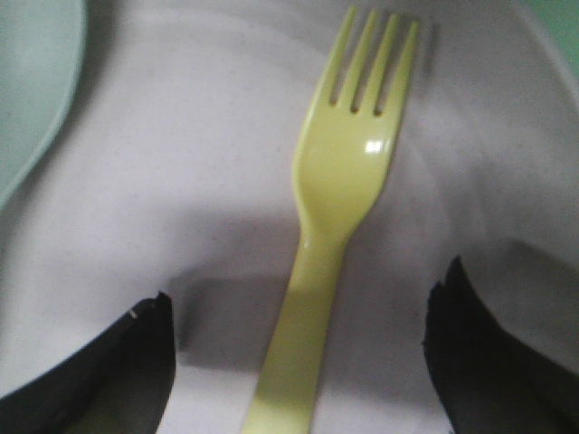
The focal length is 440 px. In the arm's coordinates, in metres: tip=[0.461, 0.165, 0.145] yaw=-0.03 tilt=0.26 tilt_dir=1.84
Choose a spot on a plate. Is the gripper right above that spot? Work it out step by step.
Plate: pixel (164, 193)
Where the gripper would land: (300, 314)
Gap right in the picture ~ -0.039 m
Gap up in the picture ~ 0.035 m
Picture right, in the arm's axes = (cos(yaw), sin(yaw)) = (cos(-0.03), sin(-0.03)) = (1.000, -0.030)
Picture up, in the arm's axes = (-sin(yaw), cos(yaw)) = (0.030, 1.000)
Move = gap right * picture right + gap up * picture up = -0.039 * (1.000, -0.030) + 0.035 * (0.030, 1.000) = (-0.038, 0.036) m
New position = tip + move = (0.461, 0.165) + (-0.038, 0.036) = (0.423, 0.201) m
Length of the move = sqrt((-0.038)**2 + 0.036**2) = 0.052 m
Lined up (within 0.02 m)? 0.052 >= 0.02, so no
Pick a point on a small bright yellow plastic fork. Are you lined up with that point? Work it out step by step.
Small bright yellow plastic fork: pixel (346, 140)
Where the gripper would land: (300, 314)
Gap right in the picture ~ 0.014 m
Gap up in the picture ~ 0.048 m
Picture right, in the arm's axes = (cos(yaw), sin(yaw)) = (cos(-0.03), sin(-0.03)) = (1.000, -0.030)
Picture up, in the arm's axes = (-sin(yaw), cos(yaw)) = (0.030, 1.000)
Move = gap right * picture right + gap up * picture up = 0.014 * (1.000, -0.030) + 0.048 * (0.030, 1.000) = (0.015, 0.048) m
New position = tip + move = (0.461, 0.165) + (0.015, 0.048) = (0.476, 0.213) m
Length of the move = sqrt(0.015**2 + 0.048**2) = 0.050 m
Lined up (within 0.02 m)? 0.050 >= 0.02, so no
